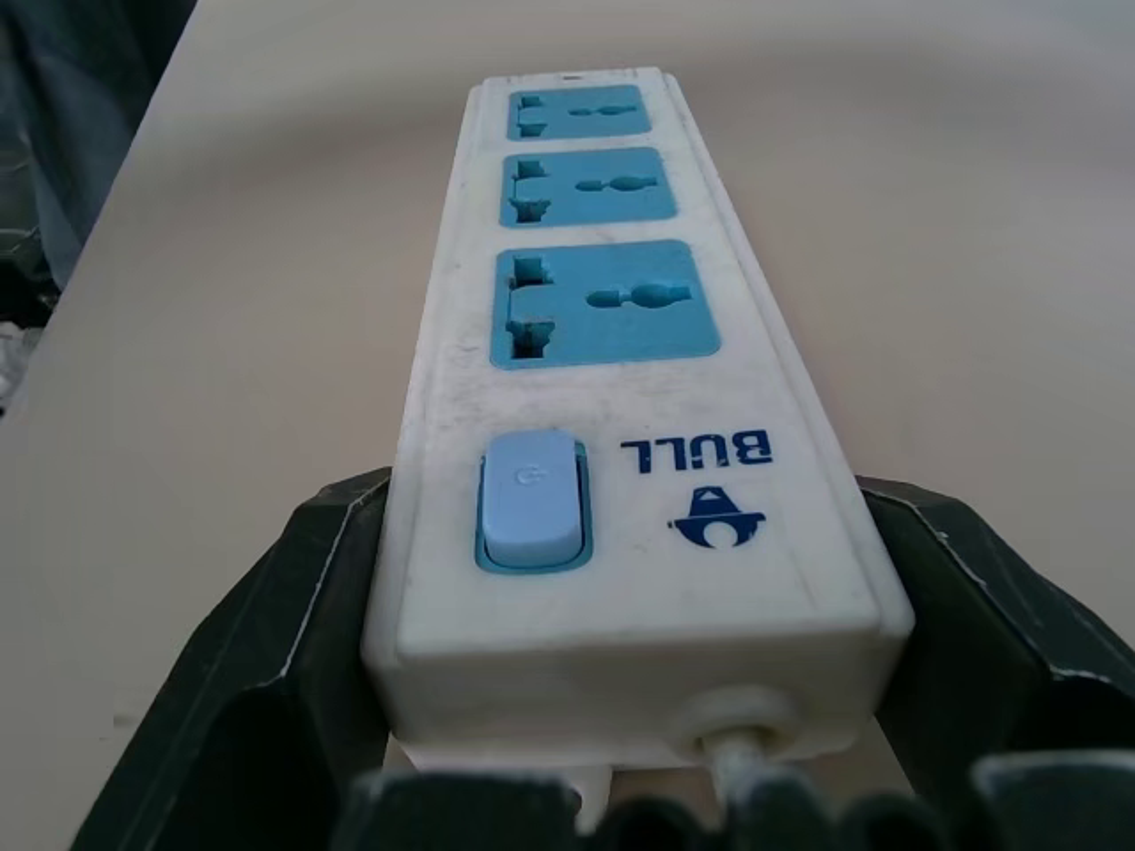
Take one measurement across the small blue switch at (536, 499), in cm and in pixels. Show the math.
Physical size ≈ 1.0 cm
Endpoints: (483, 499), (580, 499)
Size in pixels = 580 - 483 = 97 px
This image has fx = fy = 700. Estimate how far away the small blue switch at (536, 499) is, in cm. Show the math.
Distance from the camera = focal length × physical size / size in pixels = 700 × 1.0 / 97 = 7.2 cm
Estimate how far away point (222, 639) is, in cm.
6.1
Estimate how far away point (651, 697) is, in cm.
7.0
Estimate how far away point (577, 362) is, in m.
0.095
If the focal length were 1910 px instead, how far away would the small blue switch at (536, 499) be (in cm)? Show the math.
Distance from the camera = focal length × physical size / size in pixels = 1910 × 1.0 / 97 = 19.7 cm
